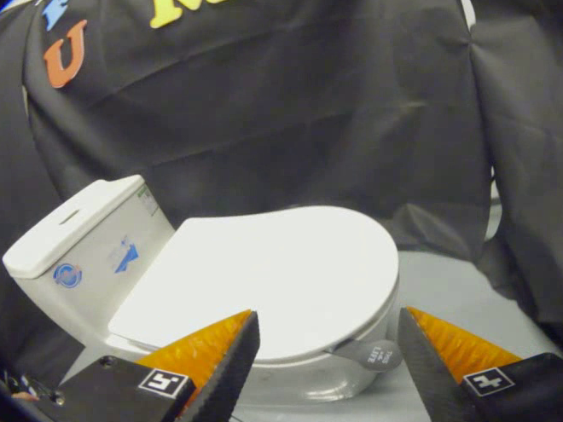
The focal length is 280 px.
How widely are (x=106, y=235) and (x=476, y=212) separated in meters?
1.12

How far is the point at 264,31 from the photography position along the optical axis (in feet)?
2.36

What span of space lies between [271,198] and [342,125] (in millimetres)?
448

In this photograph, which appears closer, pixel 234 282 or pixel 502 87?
pixel 234 282

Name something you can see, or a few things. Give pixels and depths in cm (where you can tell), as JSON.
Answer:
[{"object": "toilet lid", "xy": [274, 274]}, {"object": "pale floor", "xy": [452, 293], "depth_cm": 76.6}, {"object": "cistern", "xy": [83, 250]}]

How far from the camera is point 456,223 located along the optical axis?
2.958 ft

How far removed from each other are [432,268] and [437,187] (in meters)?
0.36

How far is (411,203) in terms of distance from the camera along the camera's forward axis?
96.5cm

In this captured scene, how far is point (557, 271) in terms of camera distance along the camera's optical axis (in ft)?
1.28

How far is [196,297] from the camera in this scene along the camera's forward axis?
0.38 meters

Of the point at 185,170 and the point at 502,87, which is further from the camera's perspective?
the point at 185,170

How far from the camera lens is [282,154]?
40.07 inches

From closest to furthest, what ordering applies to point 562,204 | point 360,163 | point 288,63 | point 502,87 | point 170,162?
1. point 562,204
2. point 502,87
3. point 288,63
4. point 360,163
5. point 170,162

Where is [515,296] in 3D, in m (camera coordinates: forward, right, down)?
(0.631, 0.770, 0.348)

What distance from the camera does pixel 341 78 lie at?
80.2 cm

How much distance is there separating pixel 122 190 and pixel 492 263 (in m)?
1.19

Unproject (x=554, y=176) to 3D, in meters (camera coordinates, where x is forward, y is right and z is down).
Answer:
(0.381, 0.605, -0.092)

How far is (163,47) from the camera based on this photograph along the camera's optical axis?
2.517ft
